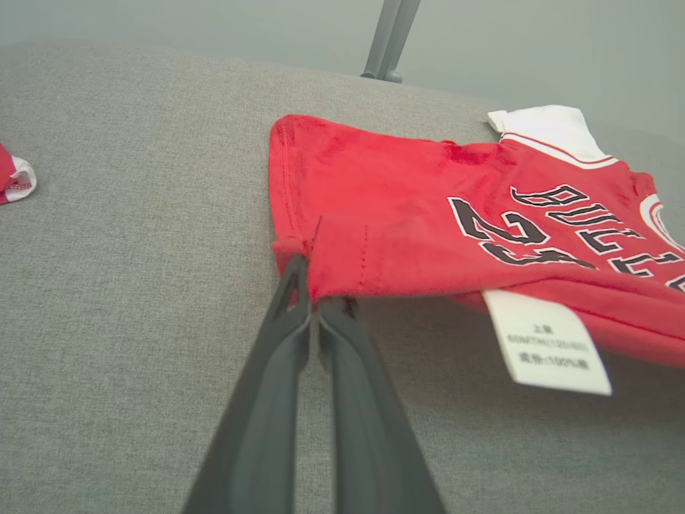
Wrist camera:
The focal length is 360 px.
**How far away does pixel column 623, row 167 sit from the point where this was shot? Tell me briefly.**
In camera coordinates, pixel column 623, row 167 has a depth of 16.4 inches.

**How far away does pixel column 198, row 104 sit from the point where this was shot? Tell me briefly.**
In camera coordinates, pixel column 198, row 104 has a depth of 13.1 inches.

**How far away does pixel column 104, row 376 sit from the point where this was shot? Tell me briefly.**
In camera coordinates, pixel column 104, row 376 has a depth of 7.5 inches.

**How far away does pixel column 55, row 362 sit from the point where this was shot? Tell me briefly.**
In camera coordinates, pixel column 55, row 362 has a depth of 7.3 inches.

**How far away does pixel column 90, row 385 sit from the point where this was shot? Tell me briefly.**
In camera coordinates, pixel column 90, row 385 has a depth of 7.3 inches.

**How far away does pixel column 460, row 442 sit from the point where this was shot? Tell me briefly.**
In camera coordinates, pixel column 460, row 442 has a depth of 9.0 inches.

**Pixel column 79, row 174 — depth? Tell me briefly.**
From the lens, pixel column 79, row 174 is about 9.9 inches away.

